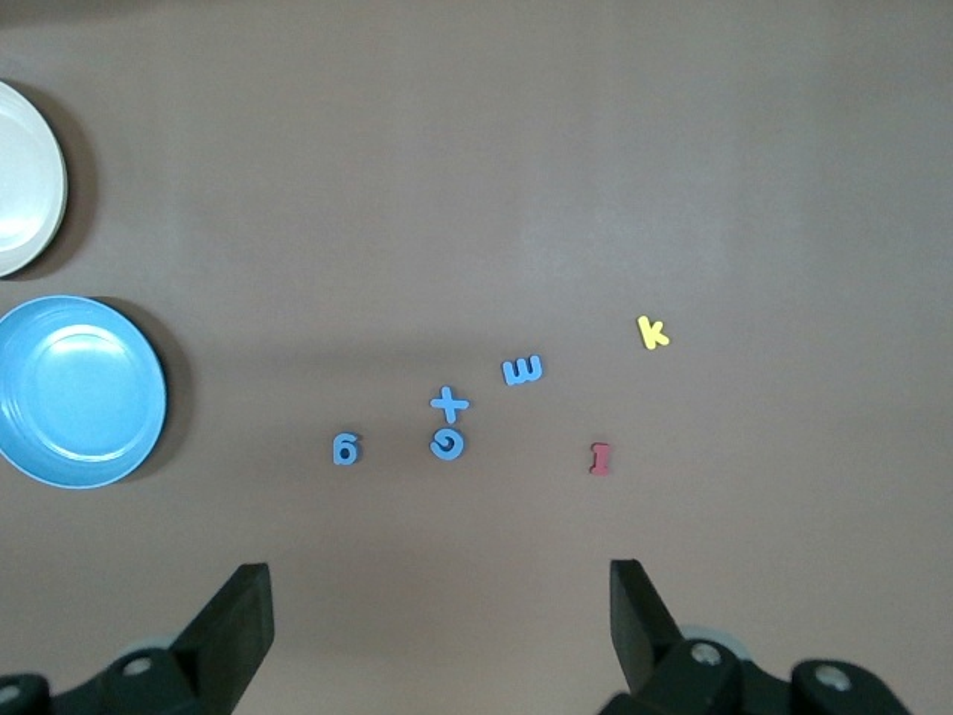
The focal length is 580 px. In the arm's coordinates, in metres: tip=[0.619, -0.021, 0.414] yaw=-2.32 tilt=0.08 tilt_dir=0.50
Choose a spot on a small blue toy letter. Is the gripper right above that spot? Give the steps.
Small blue toy letter: pixel (524, 373)
Where the gripper would land: (496, 382)
Error right in the image ≈ 0.029 m
Error up in the image ≈ 0.009 m
Image right, in the arm's axes = (cos(yaw), sin(yaw)) = (cos(-2.32), sin(-2.32)) = (-0.681, -0.732)
Image up, in the arm's axes = (-sin(yaw), cos(yaw)) = (0.732, -0.681)
Move = error right × image right + error up × image up = 0.029 × (-0.681, -0.732) + 0.009 × (0.732, -0.681) = (-0.013, -0.027) m
Goal = tip + move = (0.619, -0.021) + (-0.013, -0.027) = (0.606, -0.048) m
Length of the move = √((-0.013)² + (-0.027)²) = 0.030 m
Lined up (within 0.02 m)? 0.030 ≥ 0.02, so no
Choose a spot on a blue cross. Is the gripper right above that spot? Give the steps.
Blue cross: pixel (444, 402)
Where the gripper would land: (496, 382)
Error right in the image ≈ -0.052 m
Error up in the image ≈ -0.021 m
Image right, in the arm's axes = (cos(yaw), sin(yaw)) = (cos(-2.32), sin(-2.32)) = (-0.681, -0.732)
Image up, in the arm's axes = (-sin(yaw), cos(yaw)) = (0.732, -0.681)
Move = error right × image right + error up × image up = -0.052 × (-0.681, -0.732) + (-0.021) × (0.732, -0.681) = (0.020, 0.052) m
Goal = tip + move = (0.619, -0.021) + (0.020, 0.052) = (0.639, 0.031) m
Length of the move = √(0.020² + 0.052²) = 0.056 m
Lined up (within 0.02 m)? 0.056 ≥ 0.02, so no
